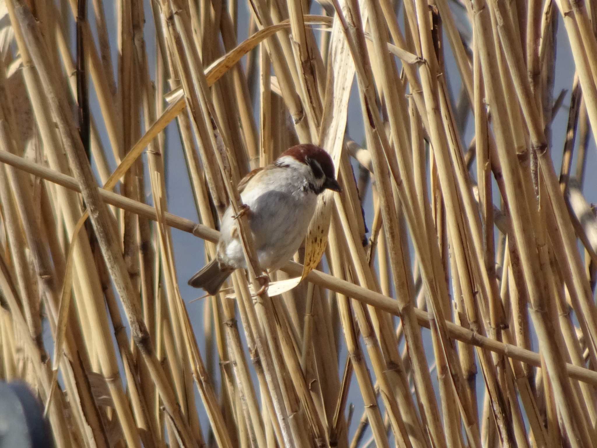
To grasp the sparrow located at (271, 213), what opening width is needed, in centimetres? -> 5.3
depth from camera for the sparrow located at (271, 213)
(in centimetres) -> 59.4
